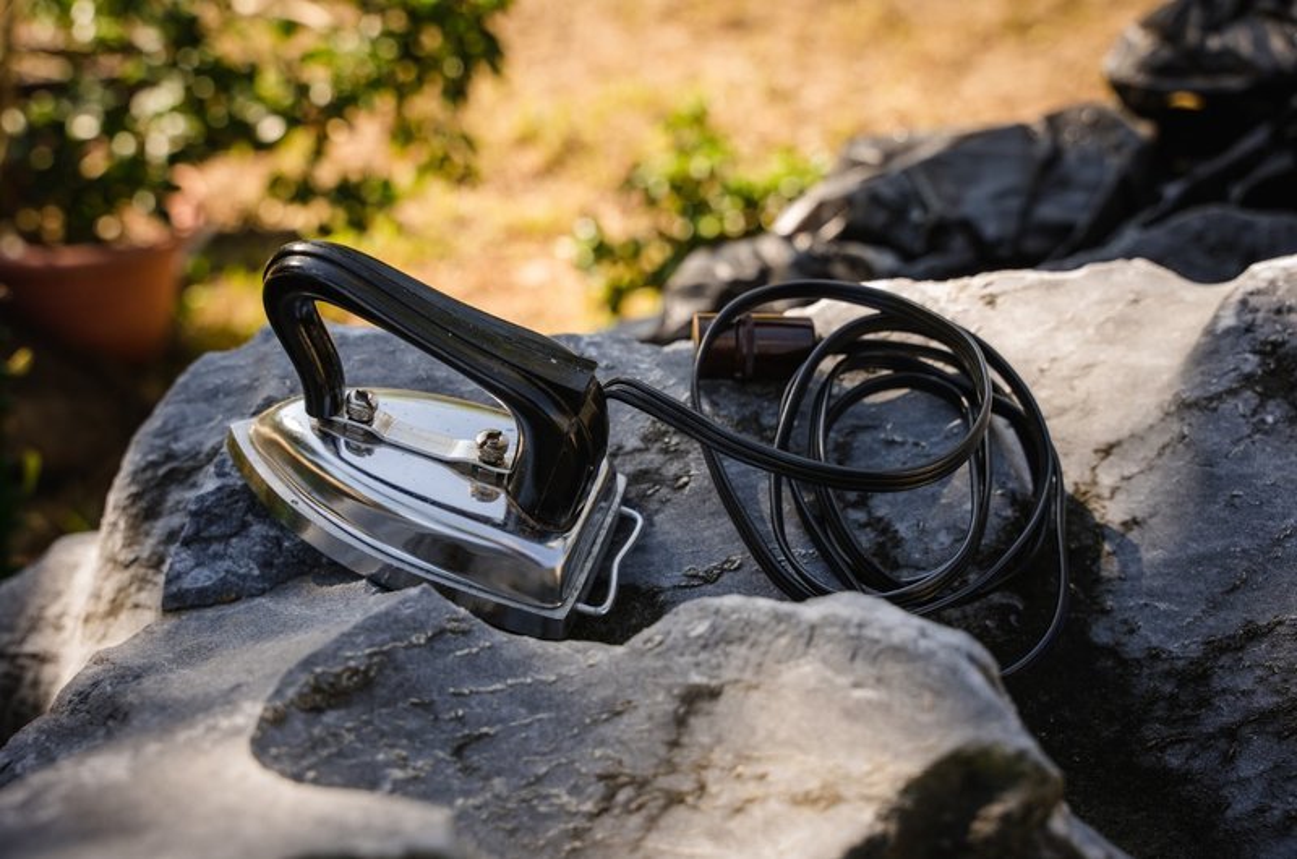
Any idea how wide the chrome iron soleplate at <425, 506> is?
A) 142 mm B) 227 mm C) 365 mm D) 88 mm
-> D
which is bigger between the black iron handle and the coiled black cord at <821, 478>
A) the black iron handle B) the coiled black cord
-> B
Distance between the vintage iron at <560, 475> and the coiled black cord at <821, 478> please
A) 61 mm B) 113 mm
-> B
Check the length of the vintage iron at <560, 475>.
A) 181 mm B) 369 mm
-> B
